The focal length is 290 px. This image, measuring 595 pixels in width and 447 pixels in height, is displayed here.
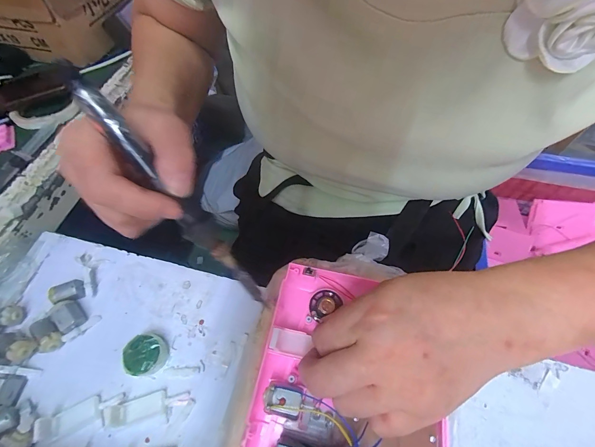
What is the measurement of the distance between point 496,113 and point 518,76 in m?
0.021

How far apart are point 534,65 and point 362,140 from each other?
4.12 inches

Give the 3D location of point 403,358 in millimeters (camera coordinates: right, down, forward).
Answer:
(57, 73, 156)

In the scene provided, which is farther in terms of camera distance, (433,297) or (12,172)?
(12,172)

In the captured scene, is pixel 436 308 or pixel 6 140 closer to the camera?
pixel 436 308

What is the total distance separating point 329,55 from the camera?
191 mm

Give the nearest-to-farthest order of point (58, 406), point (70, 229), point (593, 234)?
point (58, 406) < point (70, 229) < point (593, 234)

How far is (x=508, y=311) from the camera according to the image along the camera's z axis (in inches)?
6.53

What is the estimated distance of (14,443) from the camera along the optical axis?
0.215 metres

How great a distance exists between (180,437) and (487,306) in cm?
24.4

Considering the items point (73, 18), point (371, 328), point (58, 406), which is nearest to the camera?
point (371, 328)

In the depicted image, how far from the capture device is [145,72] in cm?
28.0

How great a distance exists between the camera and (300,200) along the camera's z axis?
14.49 inches

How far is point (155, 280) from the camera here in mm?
292

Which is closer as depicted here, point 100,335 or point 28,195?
point 100,335

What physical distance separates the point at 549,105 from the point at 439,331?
0.148m

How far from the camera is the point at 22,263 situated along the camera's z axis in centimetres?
29.9

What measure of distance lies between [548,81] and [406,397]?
194 mm

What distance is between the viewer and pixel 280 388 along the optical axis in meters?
0.202

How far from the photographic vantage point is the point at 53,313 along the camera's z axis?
0.861 feet

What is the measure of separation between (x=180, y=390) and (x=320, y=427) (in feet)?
0.398

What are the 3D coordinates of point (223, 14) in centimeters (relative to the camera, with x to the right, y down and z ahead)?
(-5.9, -16.6, 22.9)

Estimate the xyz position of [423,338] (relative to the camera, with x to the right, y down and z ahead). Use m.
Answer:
(0.069, 0.063, 0.159)
